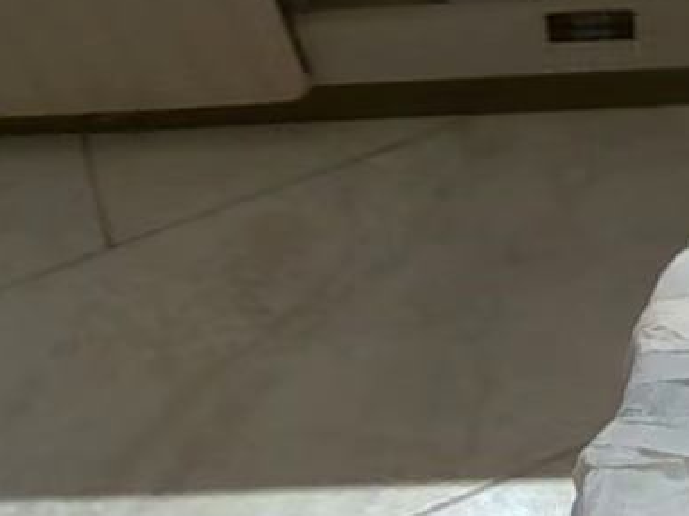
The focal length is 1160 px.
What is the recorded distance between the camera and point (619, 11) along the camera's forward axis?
0.924 meters

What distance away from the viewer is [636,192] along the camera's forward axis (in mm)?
951

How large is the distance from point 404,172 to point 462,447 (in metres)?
0.279

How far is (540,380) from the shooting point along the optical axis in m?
0.864

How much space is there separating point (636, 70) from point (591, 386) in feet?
1.018

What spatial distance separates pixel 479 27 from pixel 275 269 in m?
0.259

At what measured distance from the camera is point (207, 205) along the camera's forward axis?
1.058 m

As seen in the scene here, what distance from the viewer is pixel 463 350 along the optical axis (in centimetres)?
89.9

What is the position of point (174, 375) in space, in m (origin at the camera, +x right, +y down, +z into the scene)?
(-0.124, 0.092, 0.954)

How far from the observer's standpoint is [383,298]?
3.119 ft

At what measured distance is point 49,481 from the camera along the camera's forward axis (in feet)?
3.034

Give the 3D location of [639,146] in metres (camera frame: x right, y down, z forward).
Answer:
(0.251, -0.098, 0.981)

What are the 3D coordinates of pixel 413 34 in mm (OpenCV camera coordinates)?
(60, -184, 991)

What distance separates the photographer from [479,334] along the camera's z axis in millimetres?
904

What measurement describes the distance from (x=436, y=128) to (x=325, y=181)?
0.355ft

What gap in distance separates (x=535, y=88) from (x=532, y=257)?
177 millimetres

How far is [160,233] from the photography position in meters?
1.050

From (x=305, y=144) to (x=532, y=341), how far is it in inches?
11.92
